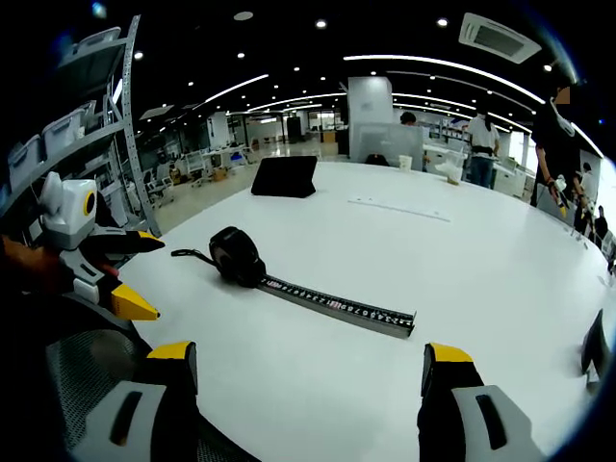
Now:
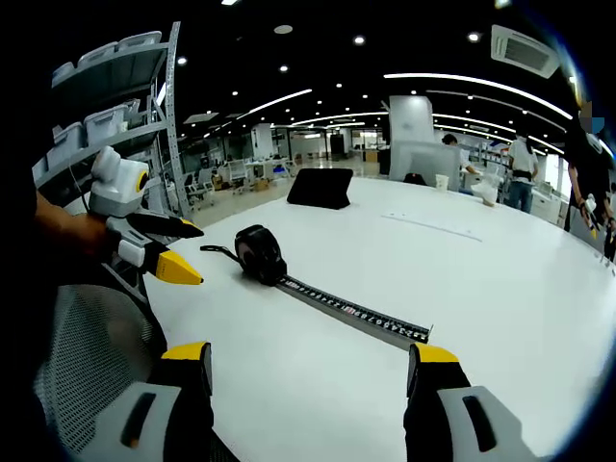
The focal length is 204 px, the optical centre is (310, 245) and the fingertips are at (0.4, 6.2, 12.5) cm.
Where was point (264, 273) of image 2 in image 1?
[242, 275]
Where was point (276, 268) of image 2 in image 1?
[255, 268]
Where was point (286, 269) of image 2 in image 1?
[265, 269]
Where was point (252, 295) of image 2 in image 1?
[233, 298]
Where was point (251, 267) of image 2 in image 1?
[228, 269]
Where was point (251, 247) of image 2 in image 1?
[228, 251]
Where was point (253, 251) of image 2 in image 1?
[230, 255]
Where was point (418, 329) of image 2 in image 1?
[403, 316]
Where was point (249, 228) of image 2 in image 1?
[223, 231]
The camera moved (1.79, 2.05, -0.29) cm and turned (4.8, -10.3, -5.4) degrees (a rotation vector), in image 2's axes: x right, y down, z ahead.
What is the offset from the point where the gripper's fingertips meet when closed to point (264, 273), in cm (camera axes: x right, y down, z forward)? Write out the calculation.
In image 1: (242, 275)
Lens distortion: too large to triangulate
Depth ≈ 30.1 cm
Right of the camera ≈ -7.0 cm
Down from the camera ≈ 4.3 cm
From the fingertips = (right, down, depth) − fingertips = (-7.0, 4.3, 30.1) − (0.4, 6.2, 12.5) = (-7.4, -1.9, 17.6) cm
Between the fingers? no
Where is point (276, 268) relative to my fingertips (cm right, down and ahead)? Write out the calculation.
In image 1: (255, 268)
Lens distortion: too large to triangulate
Depth ≈ 30.6 cm
Right of the camera = (x − centre x) × depth ÷ focal length = (276 − 310) × 30.6 ÷ 204 = -5.1 cm
Down from the camera = (y − centre y) × depth ÷ focal length = (268 − 245) × 30.6 ÷ 204 = 3.5 cm
From the fingertips = (right, down, depth) − fingertips = (-5.1, 3.5, 30.6) − (0.4, 6.2, 12.5) = (-5.5, -2.7, 18.1) cm
Between the fingers? no
